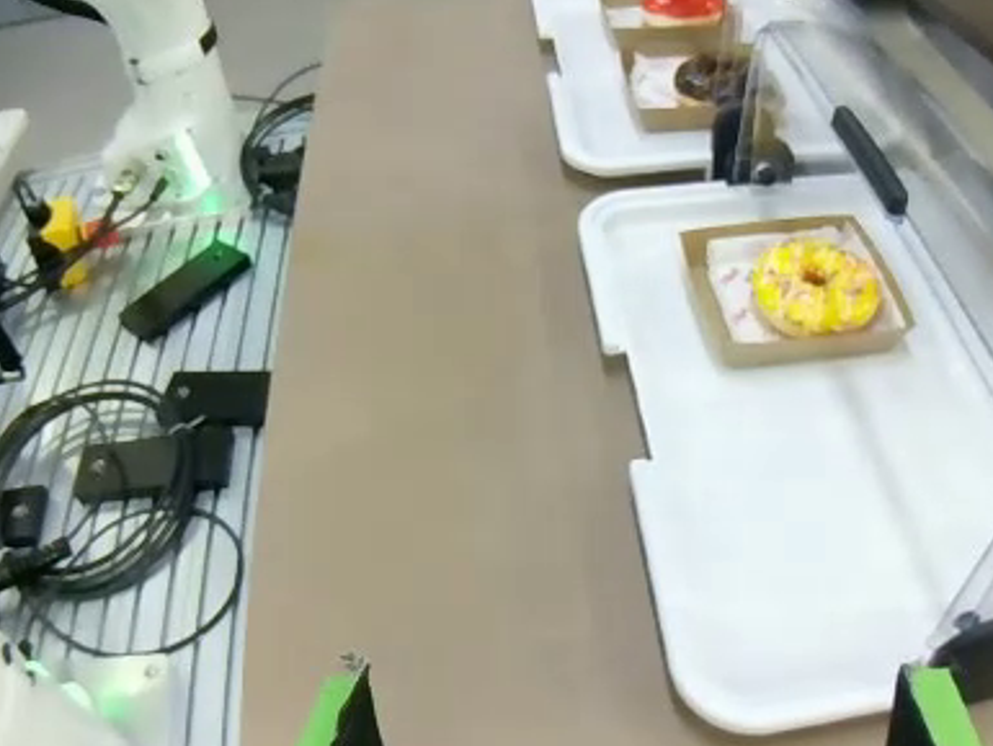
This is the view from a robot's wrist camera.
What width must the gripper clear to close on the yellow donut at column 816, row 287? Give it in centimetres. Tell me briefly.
Roughly 9.2 centimeters.
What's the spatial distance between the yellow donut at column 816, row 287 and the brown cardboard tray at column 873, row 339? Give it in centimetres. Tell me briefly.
The distance is about 5.7 centimeters.
